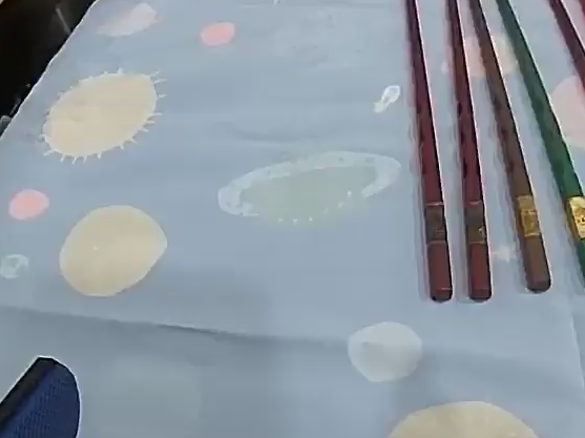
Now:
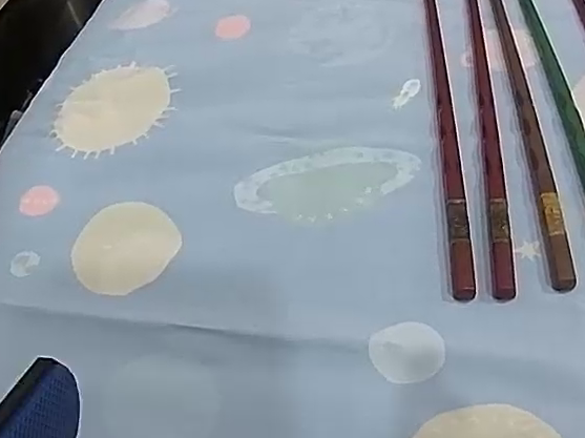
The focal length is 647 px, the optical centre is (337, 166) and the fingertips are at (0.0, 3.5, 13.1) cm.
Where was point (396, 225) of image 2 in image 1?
[376, 228]
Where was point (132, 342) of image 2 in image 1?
[119, 342]
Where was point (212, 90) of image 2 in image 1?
[197, 96]
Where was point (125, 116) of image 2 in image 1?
[112, 121]
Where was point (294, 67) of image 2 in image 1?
[277, 73]
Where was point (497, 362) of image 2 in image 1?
[474, 361]
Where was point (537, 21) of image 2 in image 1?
[516, 27]
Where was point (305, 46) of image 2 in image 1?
[289, 52]
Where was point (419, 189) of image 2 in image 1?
[399, 192]
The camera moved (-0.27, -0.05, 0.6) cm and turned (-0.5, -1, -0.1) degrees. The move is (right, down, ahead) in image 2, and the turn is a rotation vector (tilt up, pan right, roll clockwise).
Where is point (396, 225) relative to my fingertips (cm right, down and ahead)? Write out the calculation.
Same point in image 1: (376, 228)
Lens distortion: small
Without the rotation = (376, 228) rotated by (0.5, 1, 0.1) degrees = (387, 222)
Parallax in x = 387 - 396 = -9 px, too small to triangulate
Depth: about 24.0 cm
Right of the camera = (x - centre x) * depth / focal length = (396 - 337) * 24.0 / 647 = 2.2 cm
Down from the camera = (y - centre y) * depth / focal length = (225 - 166) * 24.0 / 647 = 2.2 cm
From the fingertips = (right, down, depth) - fingertips = (2.2, 2.2, 24.0) - (0.0, 3.5, 13.1) = (2.2, -1.3, 10.9) cm
Between the fingers? no
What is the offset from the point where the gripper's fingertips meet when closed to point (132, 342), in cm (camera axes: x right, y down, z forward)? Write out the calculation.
Same point in image 1: (119, 342)
Lens distortion: too large to triangulate
Depth: about 21.8 cm
Right of the camera: about -7.3 cm
Down from the camera: about 6.3 cm
From the fingertips = (right, down, depth) - fingertips = (-7.3, 6.3, 21.8) - (0.0, 3.5, 13.1) = (-7.3, 2.8, 8.7) cm
Between the fingers? no
